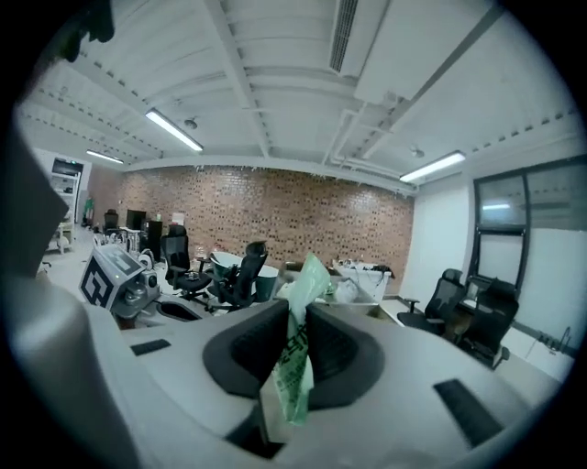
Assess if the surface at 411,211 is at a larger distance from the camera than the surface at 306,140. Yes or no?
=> Yes.
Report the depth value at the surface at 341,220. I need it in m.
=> 2.56 m.
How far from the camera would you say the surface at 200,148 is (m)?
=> 1.93 m.
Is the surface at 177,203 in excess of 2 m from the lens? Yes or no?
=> Yes.
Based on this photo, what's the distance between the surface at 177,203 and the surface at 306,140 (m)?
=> 3.35 m.
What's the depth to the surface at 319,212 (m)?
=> 2.58 m.
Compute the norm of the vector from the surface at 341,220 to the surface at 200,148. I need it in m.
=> 2.92 m.
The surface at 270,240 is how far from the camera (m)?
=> 2.68 m.
